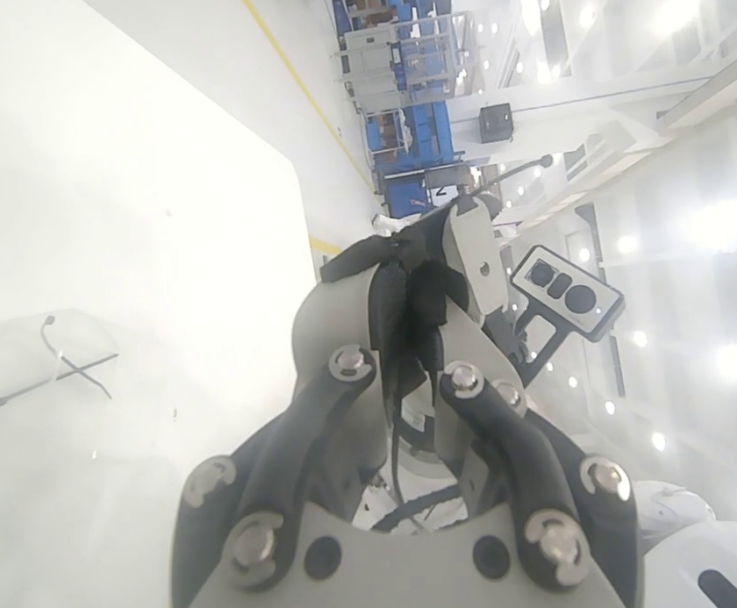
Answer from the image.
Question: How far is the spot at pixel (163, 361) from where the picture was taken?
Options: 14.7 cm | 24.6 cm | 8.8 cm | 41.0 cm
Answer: 41.0 cm

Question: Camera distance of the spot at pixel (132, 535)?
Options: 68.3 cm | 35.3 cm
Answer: 35.3 cm

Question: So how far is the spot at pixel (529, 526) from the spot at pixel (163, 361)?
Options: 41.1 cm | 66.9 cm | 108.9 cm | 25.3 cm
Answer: 41.1 cm

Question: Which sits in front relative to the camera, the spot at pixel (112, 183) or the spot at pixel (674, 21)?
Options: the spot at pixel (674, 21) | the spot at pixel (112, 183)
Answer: the spot at pixel (112, 183)

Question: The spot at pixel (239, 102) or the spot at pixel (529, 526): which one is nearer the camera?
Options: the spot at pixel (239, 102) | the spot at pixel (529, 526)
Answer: the spot at pixel (529, 526)

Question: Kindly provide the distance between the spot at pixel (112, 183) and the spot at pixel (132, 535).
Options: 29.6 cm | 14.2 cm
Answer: 29.6 cm

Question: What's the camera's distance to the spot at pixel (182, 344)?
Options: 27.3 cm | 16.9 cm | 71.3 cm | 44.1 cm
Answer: 44.1 cm

